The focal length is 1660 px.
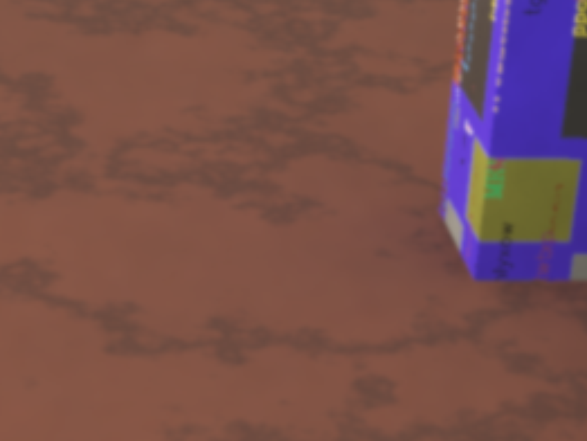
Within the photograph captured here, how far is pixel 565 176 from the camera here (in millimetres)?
621

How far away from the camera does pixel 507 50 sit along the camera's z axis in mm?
598

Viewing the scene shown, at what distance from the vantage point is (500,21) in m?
0.598

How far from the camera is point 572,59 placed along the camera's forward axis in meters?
0.602

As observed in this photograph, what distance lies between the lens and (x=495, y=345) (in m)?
0.589
